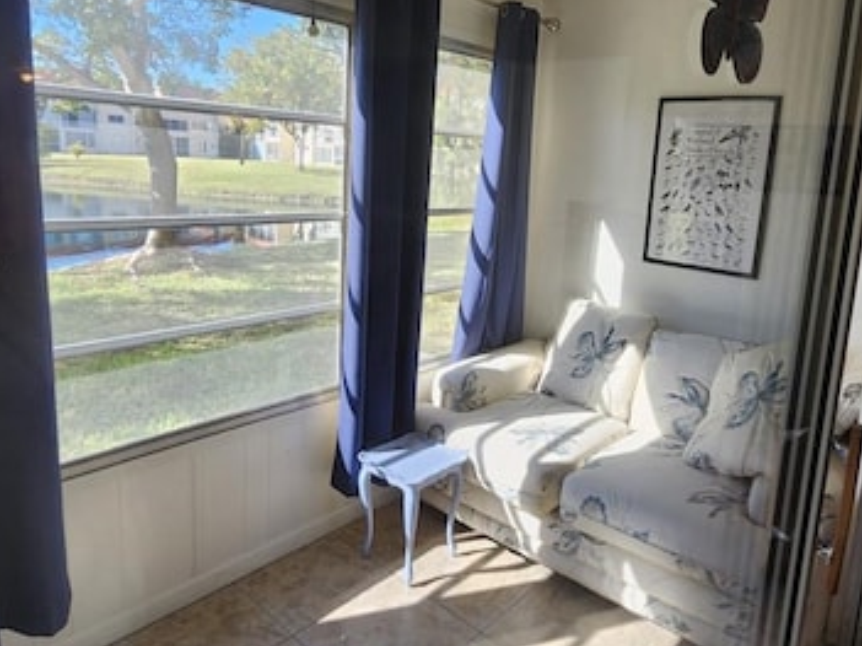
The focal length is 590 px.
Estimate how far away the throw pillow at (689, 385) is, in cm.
149.0
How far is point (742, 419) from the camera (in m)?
1.214
